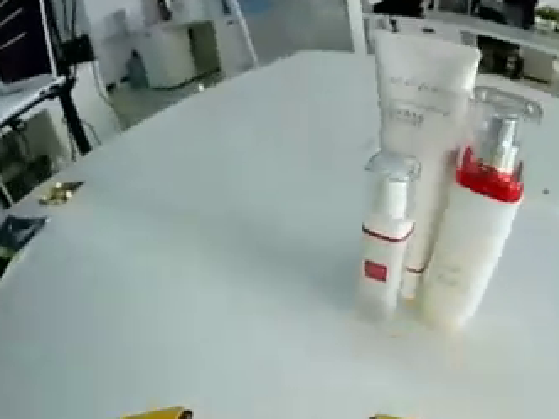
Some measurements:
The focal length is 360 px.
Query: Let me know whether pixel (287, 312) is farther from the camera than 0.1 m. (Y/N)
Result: Y
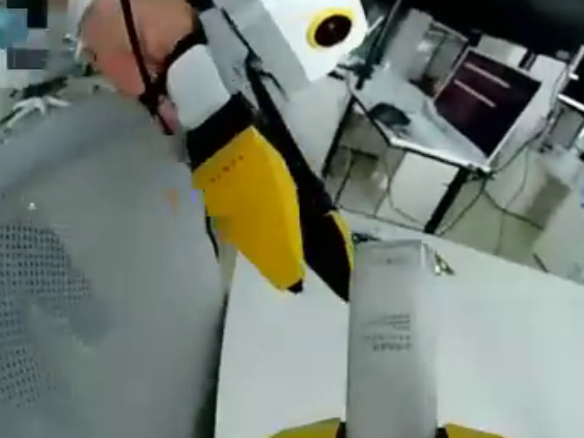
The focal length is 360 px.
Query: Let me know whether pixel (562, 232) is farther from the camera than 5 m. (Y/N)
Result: N
